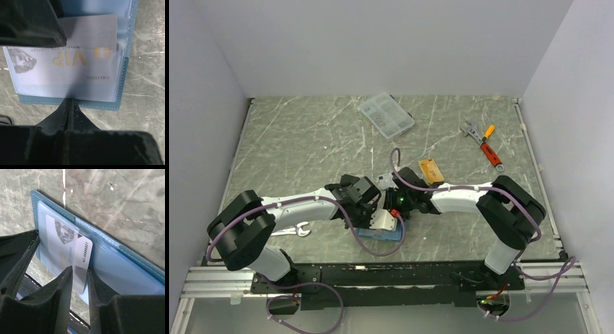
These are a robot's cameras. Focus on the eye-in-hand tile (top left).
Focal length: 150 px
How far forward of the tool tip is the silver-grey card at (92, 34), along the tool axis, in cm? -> The fingertips would come level with the silver-grey card at (92, 34) after a forward move of 1.4 cm.
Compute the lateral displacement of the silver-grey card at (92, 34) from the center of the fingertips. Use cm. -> The left/right displacement of the silver-grey card at (92, 34) relative to the tool tip is 1.7 cm to the right.
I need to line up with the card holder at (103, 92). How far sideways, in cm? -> The arm's lateral step to align the jaws with the card holder at (103, 92) is 3.0 cm to the right.
